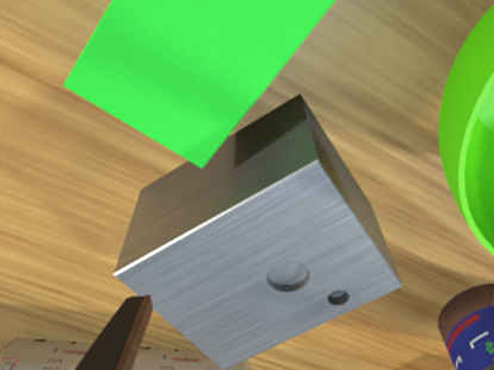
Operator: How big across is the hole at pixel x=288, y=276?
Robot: 0.6 inches.
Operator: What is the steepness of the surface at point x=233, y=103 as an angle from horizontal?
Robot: 0°.
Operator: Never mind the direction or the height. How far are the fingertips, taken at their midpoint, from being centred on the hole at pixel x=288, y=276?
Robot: 0.5 inches.
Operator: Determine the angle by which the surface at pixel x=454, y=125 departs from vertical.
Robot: 3°.
